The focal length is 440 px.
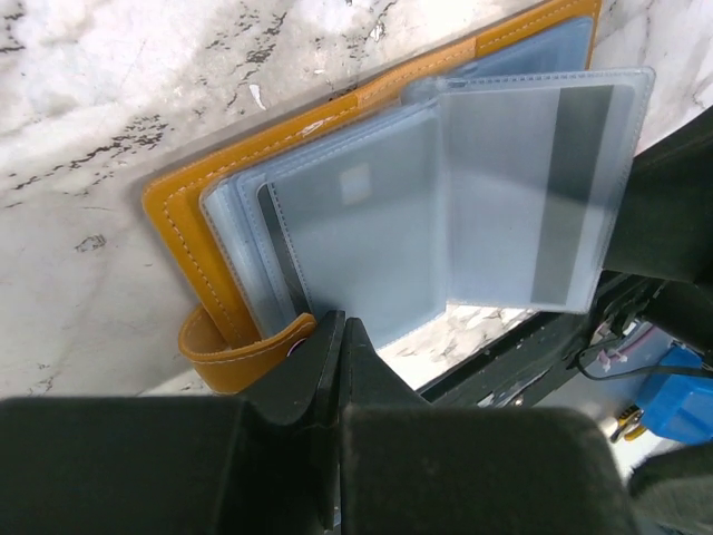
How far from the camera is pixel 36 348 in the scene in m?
0.105

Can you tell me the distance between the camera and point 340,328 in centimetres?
12.8

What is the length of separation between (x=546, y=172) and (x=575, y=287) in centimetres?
5.2

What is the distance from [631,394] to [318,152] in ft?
2.615

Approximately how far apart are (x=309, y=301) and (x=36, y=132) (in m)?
0.079

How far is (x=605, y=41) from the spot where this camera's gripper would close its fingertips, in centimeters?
15.1

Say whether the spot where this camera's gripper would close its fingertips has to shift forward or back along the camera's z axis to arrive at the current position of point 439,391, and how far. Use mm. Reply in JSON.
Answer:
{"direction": "forward", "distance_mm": 128}

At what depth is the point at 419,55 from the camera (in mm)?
123

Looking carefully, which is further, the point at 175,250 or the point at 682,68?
the point at 682,68

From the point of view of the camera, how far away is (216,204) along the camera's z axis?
0.334 feet

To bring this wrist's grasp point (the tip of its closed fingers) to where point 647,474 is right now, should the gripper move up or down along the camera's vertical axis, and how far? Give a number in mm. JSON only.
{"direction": "down", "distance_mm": 18}

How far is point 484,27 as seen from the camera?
0.131 meters

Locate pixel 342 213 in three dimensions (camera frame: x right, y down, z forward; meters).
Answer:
(-0.005, -0.017, 0.123)

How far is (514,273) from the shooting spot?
161 millimetres

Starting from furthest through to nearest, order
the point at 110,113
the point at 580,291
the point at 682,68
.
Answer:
the point at 682,68
the point at 580,291
the point at 110,113

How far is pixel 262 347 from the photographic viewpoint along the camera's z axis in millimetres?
117

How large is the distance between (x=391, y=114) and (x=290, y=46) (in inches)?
1.22

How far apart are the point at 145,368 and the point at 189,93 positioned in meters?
0.079

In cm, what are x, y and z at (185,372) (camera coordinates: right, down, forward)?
(-5.5, 3.2, 13.7)

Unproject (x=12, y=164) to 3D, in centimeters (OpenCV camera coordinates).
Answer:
(-6.7, -2.1, 8.3)

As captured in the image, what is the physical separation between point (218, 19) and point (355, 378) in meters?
0.079

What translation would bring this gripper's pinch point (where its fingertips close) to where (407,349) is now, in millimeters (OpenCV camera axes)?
(29, 18, 62)

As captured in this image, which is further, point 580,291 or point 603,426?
point 603,426

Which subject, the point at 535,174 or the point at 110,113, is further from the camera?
the point at 535,174

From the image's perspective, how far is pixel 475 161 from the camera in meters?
0.131

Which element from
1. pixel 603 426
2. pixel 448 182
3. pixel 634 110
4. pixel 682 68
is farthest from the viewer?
pixel 603 426

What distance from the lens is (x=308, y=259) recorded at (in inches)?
4.96
